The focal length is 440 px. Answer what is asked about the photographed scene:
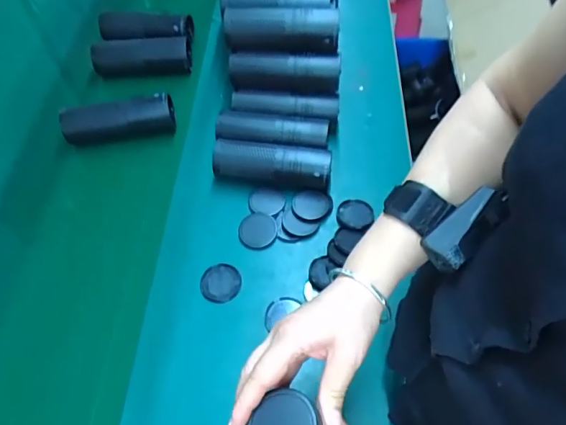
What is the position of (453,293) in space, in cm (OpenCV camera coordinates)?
(12.0, 5.7, 31.0)

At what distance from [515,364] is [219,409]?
0.367 metres

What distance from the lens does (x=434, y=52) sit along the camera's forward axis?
1.471 m

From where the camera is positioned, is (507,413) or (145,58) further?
(145,58)

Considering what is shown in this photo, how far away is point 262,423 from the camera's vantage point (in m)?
0.323

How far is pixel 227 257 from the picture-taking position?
57.9 centimetres

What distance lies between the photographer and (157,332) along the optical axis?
54.0 centimetres

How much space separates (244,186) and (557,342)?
49.6 centimetres

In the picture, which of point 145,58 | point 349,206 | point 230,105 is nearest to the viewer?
point 349,206

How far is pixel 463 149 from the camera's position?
36.1 cm

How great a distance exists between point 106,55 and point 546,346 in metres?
0.801

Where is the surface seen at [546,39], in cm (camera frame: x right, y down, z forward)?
(19.4, -12.7, 32.2)

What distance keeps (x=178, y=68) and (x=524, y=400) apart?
2.418 ft

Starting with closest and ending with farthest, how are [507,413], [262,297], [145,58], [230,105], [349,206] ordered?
[507,413], [262,297], [349,206], [230,105], [145,58]

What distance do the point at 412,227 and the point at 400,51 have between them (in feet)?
3.950

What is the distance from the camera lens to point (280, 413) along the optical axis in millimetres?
325

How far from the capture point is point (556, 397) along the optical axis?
18.7 cm

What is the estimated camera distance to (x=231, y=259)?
1.895 feet

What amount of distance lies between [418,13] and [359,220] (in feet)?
5.753

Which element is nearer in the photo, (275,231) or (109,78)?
(275,231)

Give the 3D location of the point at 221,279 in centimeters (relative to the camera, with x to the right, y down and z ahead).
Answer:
(-7.8, 8.4, 56.1)

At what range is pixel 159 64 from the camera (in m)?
0.786

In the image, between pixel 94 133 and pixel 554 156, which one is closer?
pixel 554 156
